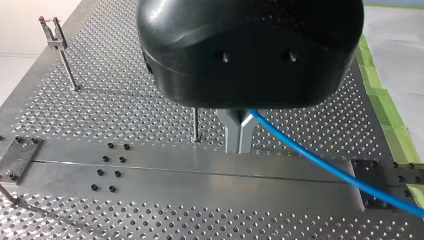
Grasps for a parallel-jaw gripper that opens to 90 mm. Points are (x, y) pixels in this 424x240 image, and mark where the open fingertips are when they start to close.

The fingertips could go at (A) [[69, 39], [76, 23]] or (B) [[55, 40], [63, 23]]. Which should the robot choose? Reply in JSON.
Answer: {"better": "B", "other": "misses"}

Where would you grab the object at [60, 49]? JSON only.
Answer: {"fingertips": [[33, 31], [74, 32]]}

